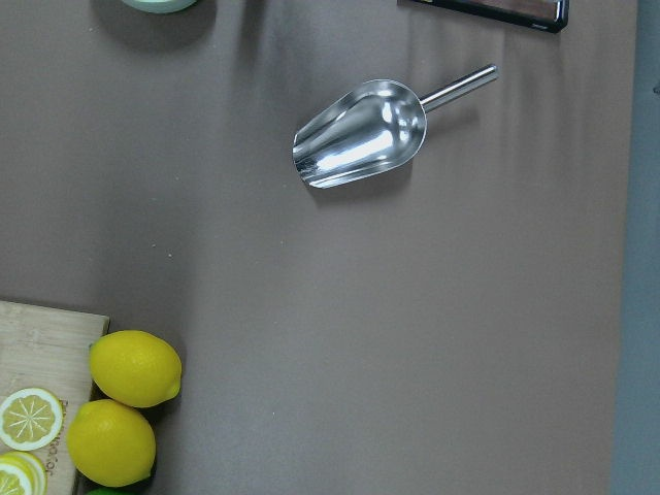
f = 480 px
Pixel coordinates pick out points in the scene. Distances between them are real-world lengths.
Based on this photo, what's the distance between point (576, 431) and point (537, 165)? -> 313 mm
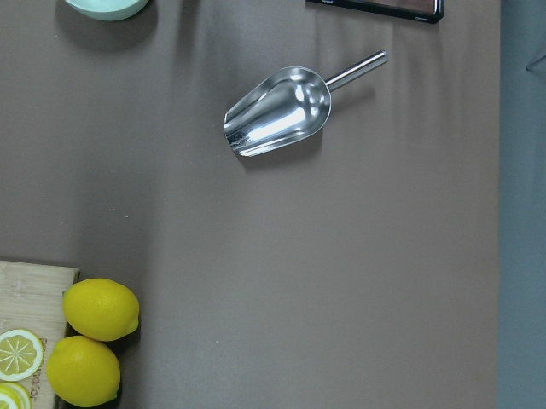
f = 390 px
Based on this photo, what's the distance between point (272, 299) and point (352, 290)? -> 111 mm
